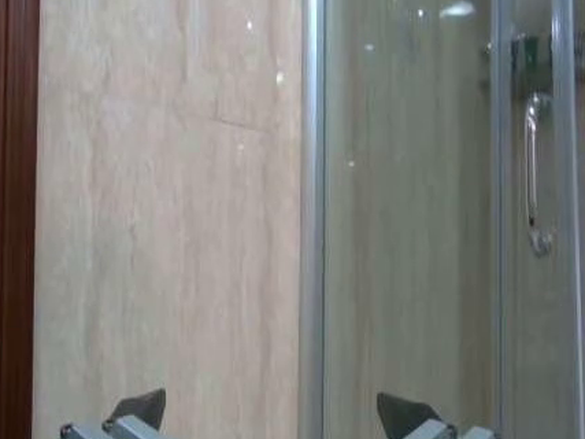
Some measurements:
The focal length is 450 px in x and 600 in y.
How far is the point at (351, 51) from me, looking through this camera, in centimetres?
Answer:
90.7
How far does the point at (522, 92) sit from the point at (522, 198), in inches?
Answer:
4.4
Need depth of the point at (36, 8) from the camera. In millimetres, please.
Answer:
633
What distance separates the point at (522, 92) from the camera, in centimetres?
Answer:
65.3
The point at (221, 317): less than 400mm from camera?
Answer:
no
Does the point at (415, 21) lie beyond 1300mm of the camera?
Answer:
no
